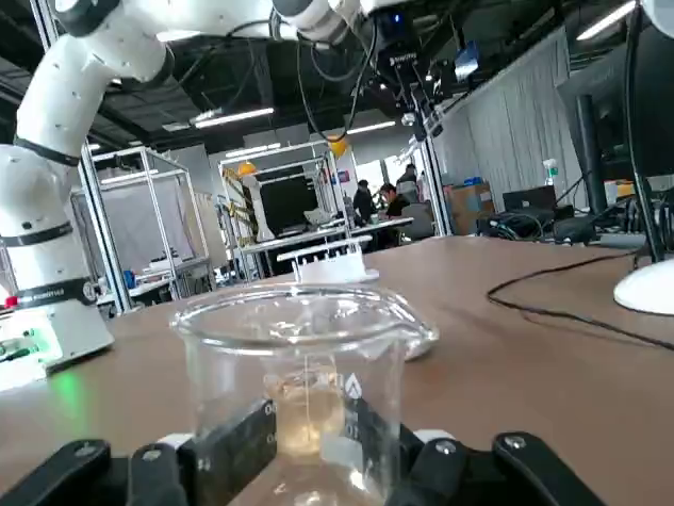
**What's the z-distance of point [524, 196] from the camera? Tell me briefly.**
About 129.1 cm.

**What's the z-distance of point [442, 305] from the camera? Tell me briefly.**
About 59.5 cm.

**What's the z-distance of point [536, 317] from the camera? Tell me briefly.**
About 45.6 cm.

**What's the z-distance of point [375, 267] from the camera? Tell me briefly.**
About 108.8 cm.

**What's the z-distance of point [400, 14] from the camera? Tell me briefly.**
About 49.5 cm.

